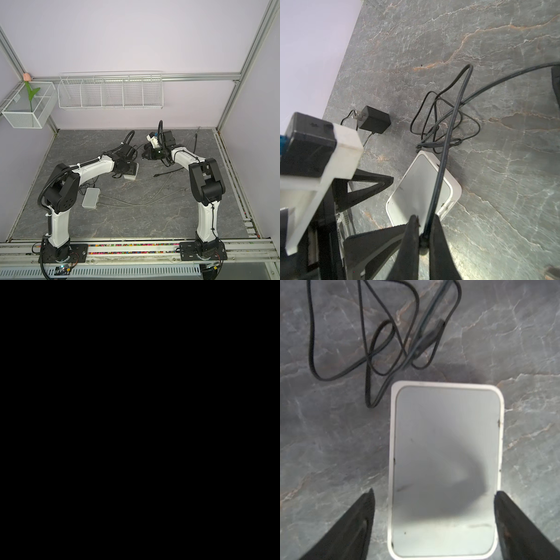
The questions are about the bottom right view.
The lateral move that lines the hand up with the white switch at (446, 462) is 1.1 cm right.
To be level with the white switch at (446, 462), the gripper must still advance 1.8 cm.
